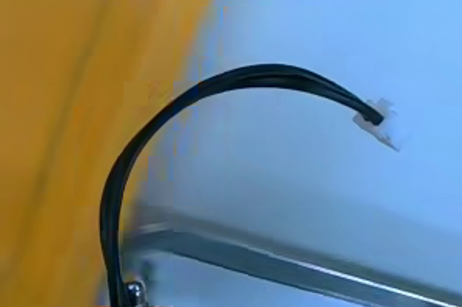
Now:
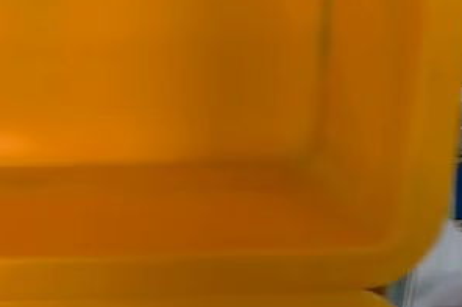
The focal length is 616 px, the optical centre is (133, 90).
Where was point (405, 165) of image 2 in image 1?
out of view
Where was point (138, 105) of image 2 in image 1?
out of view
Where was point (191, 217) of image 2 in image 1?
out of view
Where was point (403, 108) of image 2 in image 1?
[53, 270]
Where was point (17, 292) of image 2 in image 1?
out of view
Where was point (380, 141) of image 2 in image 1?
[35, 288]
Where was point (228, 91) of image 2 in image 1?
out of view
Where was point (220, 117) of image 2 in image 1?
out of view
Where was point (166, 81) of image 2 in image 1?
out of view
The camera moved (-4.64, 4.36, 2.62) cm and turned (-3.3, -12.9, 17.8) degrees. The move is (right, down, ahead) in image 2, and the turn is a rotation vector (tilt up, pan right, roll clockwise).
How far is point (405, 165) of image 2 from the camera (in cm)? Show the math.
In image 1: out of view, so can't triangulate
Depth by eye ≈ 19.4 cm
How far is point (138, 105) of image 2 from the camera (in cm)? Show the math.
In image 1: out of view, so can't triangulate
Depth by eye ≈ 25.1 cm
